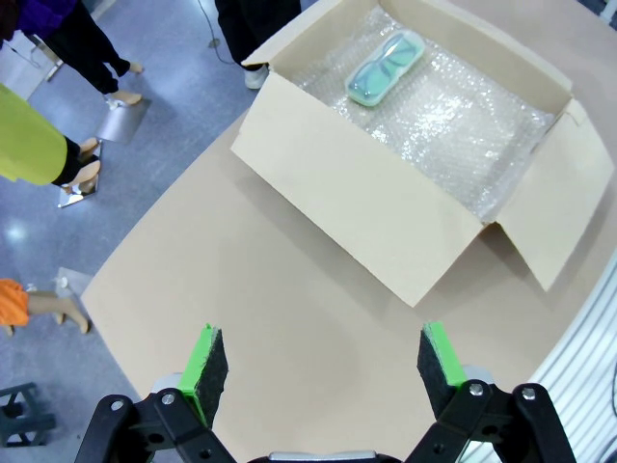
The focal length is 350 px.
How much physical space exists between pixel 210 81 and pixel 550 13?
65.89 inches

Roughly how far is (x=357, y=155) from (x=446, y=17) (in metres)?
0.294

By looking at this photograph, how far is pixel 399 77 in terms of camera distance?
49.6 centimetres

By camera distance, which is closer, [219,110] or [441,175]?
[441,175]

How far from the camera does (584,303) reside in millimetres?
386

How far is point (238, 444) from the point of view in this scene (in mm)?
431

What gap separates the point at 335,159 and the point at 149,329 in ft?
1.227

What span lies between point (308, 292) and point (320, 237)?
0.077 m

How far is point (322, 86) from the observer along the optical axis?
0.527 m

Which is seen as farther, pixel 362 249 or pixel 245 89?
pixel 245 89

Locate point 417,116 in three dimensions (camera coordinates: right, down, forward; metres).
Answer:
(0.166, -0.183, 0.491)

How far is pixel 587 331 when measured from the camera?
476 millimetres

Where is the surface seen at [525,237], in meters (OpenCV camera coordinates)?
(0.247, 0.001, 0.344)

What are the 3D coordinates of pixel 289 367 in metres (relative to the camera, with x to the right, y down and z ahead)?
(-0.025, 0.174, 0.445)

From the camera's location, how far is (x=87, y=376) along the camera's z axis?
1441mm

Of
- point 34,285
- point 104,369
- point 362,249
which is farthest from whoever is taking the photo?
point 34,285

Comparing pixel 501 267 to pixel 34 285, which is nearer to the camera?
pixel 501 267

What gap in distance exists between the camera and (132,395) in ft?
4.486

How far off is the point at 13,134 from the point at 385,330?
1.530 m

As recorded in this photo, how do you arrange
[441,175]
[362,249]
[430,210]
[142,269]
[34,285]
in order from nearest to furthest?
[430,210]
[362,249]
[441,175]
[142,269]
[34,285]

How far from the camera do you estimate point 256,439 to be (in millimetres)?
429

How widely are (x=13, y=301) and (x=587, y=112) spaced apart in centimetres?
205.2

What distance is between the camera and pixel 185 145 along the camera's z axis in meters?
1.663
